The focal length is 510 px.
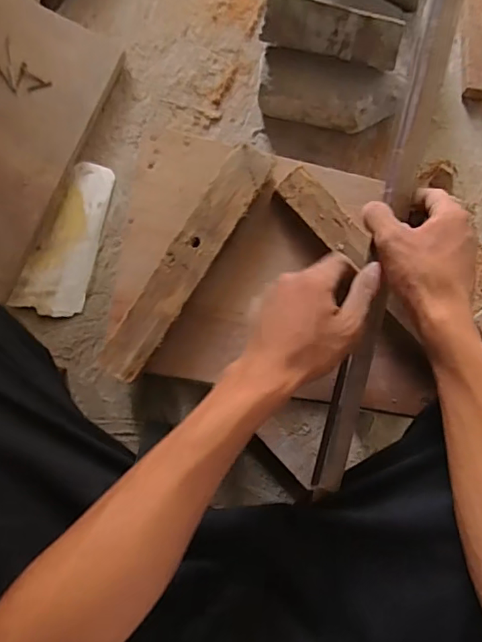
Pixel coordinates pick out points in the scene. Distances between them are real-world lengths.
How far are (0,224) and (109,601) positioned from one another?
1.780 ft

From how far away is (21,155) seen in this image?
71.1 cm

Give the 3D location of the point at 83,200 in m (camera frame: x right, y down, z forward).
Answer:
(-0.203, -0.151, 0.726)

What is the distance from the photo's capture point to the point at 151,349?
45.9cm

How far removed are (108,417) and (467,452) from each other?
0.490 m

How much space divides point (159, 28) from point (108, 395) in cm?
50.9

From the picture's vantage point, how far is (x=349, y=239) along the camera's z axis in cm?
47.8

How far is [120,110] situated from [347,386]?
531 mm

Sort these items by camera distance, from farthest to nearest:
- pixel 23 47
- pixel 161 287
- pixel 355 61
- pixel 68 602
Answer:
pixel 23 47, pixel 355 61, pixel 161 287, pixel 68 602

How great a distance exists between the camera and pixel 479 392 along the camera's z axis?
324 millimetres

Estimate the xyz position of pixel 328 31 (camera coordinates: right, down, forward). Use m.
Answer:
(0.110, -0.345, 0.661)

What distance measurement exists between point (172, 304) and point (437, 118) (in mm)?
538

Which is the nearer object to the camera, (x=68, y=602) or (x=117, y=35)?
(x=68, y=602)

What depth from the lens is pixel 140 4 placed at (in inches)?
30.77

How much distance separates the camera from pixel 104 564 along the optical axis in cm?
28.9

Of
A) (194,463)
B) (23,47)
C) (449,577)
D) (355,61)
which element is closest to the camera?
(194,463)

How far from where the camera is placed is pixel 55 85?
2.415 feet

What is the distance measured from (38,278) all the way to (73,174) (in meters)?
0.145

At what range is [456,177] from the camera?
0.753 m

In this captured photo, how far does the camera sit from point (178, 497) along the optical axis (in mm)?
319

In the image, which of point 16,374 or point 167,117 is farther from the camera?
point 167,117

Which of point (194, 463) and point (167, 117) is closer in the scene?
point (194, 463)

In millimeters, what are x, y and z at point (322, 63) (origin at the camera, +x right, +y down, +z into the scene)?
(107, -318, 681)
